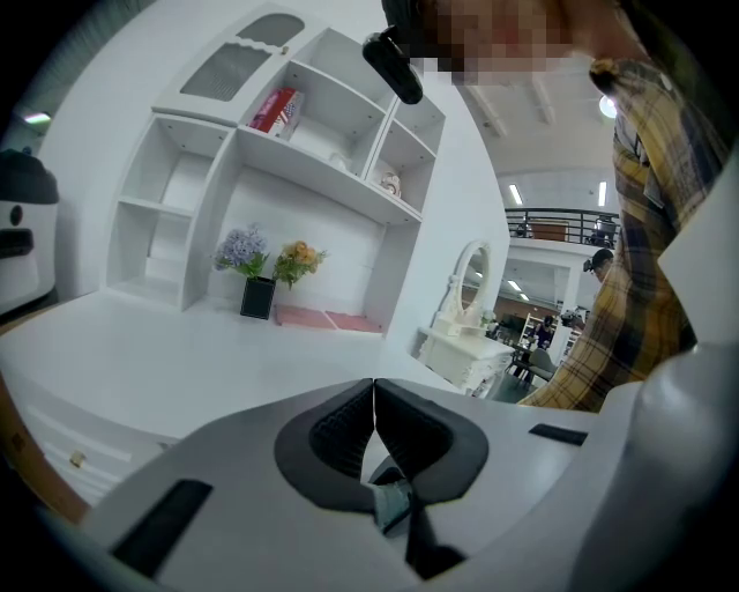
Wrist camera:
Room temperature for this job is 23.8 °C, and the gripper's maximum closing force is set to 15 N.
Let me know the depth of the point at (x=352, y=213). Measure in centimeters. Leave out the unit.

74

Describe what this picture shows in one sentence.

A wide-angle view from a gripper shows a white desk with built-in shelves and a vase of flowers, with a person in a plaid shirt close by on the right and a large indoor space behind.

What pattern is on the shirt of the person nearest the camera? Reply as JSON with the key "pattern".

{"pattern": "plaid"}

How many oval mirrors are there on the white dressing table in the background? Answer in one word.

One

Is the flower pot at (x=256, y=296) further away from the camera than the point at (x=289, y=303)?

nope

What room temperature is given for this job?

23.8 °C

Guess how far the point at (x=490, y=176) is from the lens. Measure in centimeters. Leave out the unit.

135

